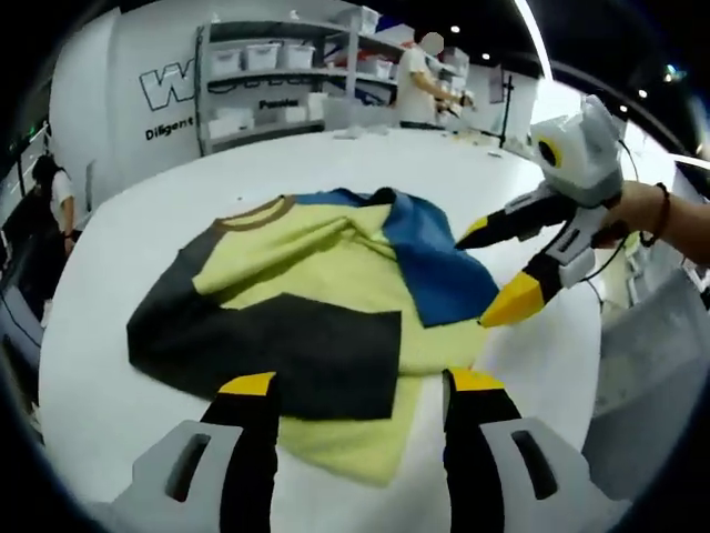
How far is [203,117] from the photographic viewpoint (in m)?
1.242

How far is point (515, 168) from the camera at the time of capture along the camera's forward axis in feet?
2.869

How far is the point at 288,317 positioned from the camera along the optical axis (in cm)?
17.1

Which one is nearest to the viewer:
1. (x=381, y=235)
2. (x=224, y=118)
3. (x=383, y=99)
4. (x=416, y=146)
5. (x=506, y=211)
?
(x=506, y=211)

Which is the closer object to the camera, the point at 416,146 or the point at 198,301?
the point at 198,301

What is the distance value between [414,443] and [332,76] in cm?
321.5

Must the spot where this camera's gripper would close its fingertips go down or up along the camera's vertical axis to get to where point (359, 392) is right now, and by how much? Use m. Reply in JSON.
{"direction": "down", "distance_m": 0.033}

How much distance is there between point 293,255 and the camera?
9.66 inches

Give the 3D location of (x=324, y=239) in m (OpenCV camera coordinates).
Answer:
(-0.041, -0.031, 0.270)

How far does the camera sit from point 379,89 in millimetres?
2824

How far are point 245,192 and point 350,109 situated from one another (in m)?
1.065

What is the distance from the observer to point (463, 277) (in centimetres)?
22.7

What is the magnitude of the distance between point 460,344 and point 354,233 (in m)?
0.175

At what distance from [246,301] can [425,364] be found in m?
0.167

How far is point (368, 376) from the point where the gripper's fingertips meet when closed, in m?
0.034

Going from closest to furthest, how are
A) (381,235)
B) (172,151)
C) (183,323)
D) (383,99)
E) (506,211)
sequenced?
(183,323)
(506,211)
(381,235)
(172,151)
(383,99)

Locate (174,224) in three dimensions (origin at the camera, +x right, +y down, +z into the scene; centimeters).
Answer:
(-32.1, -7.1, 31.1)

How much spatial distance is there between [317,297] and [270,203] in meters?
0.217

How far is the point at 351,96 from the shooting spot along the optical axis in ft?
6.645

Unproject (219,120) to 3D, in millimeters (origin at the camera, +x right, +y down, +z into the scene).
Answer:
(-1132, -1167, 1374)

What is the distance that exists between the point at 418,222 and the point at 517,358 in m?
0.212

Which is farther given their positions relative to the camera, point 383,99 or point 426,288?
point 383,99

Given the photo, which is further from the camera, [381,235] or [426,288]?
[381,235]

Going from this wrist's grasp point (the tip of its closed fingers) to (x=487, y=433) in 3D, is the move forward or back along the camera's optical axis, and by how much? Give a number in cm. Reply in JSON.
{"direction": "back", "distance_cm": 7.2}

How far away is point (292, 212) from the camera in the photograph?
33.4 cm

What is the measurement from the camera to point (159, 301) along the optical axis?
0.510 feet

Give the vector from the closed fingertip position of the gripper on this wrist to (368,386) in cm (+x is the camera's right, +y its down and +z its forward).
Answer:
(0.8, 3.0, 1.9)
